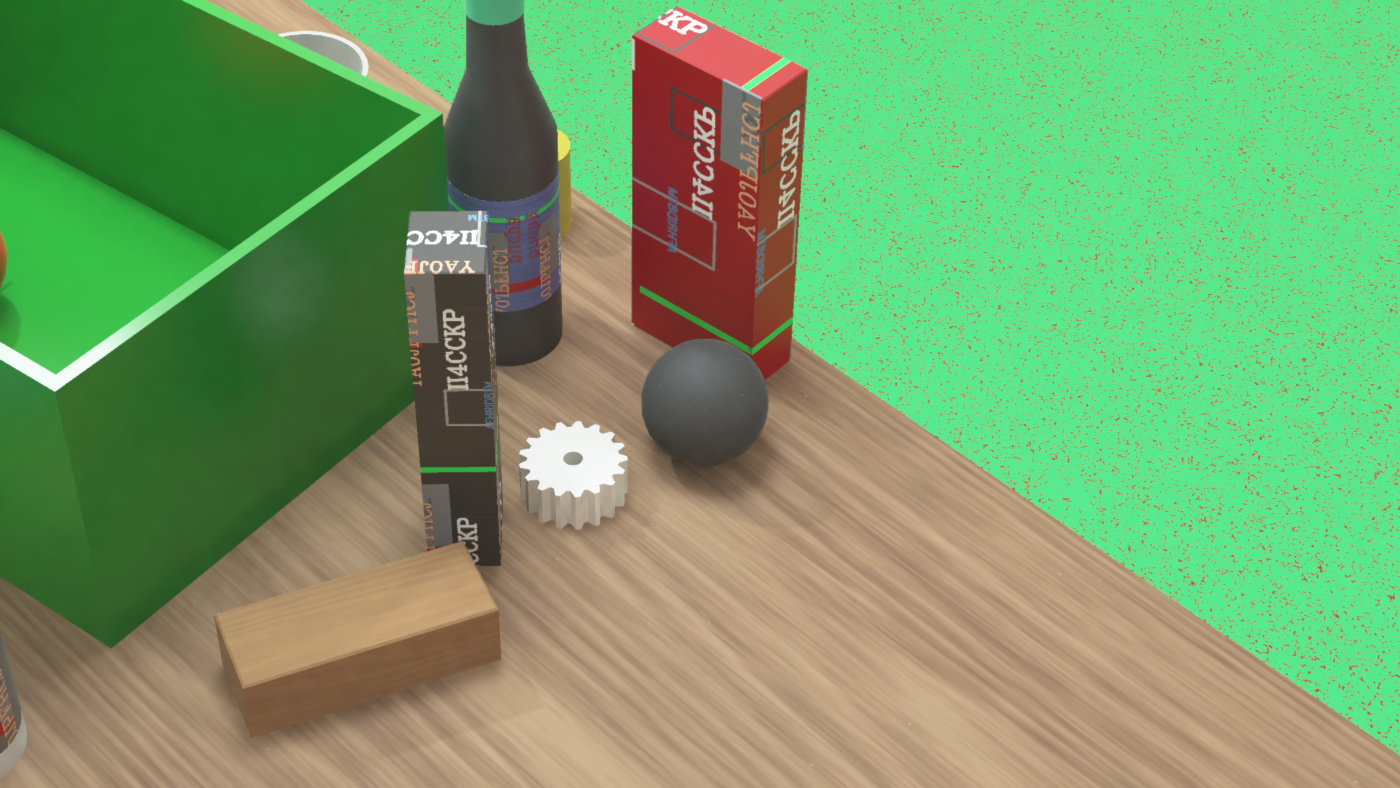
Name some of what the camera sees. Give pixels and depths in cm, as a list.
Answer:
- gear [573, 475]: 123.2 cm
- box [715, 187]: 124.2 cm

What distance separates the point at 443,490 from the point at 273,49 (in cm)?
25.9

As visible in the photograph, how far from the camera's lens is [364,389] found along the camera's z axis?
1260mm

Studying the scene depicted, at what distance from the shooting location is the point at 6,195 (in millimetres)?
1425

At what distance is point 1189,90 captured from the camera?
288.3 centimetres

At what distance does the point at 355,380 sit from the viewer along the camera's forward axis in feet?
4.100

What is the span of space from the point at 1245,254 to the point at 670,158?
1532mm

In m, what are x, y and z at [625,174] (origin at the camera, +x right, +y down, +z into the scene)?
(-0.085, -0.249, 2.740)

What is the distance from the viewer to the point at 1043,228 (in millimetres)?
2683

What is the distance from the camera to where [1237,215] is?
8.882 ft

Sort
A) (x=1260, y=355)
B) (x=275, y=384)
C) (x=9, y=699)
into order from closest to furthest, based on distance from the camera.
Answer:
(x=9, y=699) < (x=275, y=384) < (x=1260, y=355)

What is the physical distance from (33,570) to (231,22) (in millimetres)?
306

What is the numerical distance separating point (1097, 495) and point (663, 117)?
123.1cm

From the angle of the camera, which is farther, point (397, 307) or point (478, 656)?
point (397, 307)

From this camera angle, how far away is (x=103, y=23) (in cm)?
134.0

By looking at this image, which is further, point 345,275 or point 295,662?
point 345,275

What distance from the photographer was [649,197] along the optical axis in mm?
1283

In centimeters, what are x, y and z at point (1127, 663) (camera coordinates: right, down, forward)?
(20.9, 13.2, 117.8)
